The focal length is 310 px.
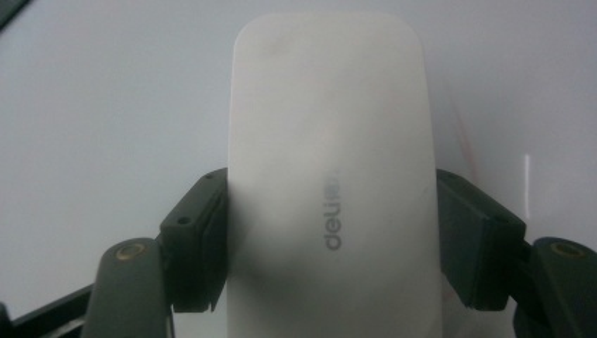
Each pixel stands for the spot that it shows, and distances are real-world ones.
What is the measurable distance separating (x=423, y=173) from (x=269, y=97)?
0.165 feet

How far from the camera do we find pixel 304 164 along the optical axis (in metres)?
0.088

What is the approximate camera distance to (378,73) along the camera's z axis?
93 millimetres

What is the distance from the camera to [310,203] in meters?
0.086

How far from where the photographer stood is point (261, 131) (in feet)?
0.295

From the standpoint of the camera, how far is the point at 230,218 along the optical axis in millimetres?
87

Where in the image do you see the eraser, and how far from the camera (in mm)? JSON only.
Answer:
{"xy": [331, 175], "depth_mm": 88}

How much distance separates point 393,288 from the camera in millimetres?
83

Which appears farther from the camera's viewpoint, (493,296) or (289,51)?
(289,51)

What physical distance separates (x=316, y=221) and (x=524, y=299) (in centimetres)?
5.0

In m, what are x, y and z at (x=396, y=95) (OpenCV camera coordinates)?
(0.029, -0.022, 0.092)

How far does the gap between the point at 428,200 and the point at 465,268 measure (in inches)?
0.78

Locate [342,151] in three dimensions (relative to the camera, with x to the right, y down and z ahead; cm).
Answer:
(1.3, -0.5, 8.9)

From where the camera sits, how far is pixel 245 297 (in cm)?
8.4

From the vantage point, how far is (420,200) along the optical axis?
0.285ft

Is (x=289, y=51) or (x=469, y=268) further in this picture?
(x=289, y=51)
